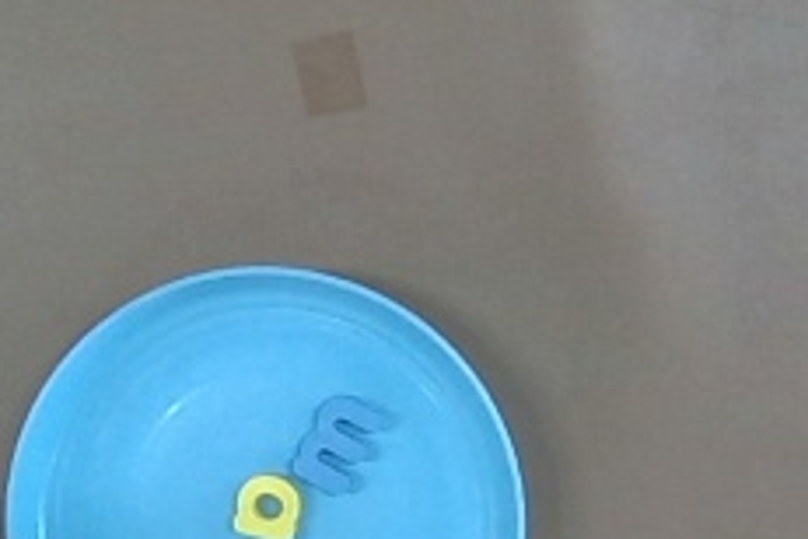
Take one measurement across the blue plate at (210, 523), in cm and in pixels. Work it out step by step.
Actual size ≈ 19.6 cm
Opposite edges: (8, 523), (522, 523)
Size in pixels = 522 - 8 = 514 px
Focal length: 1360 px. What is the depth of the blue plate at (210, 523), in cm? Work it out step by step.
Depth = focal length · actual size / size in pixels = 1360 · 19.6 / 514 = 51.9 cm
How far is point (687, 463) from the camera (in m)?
0.537
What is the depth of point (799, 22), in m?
0.523
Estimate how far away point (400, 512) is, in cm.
53.5
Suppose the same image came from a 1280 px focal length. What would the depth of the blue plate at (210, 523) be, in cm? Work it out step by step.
Depth = focal length · actual size / size in pixels = 1280 · 19.6 / 514 = 48.8 cm
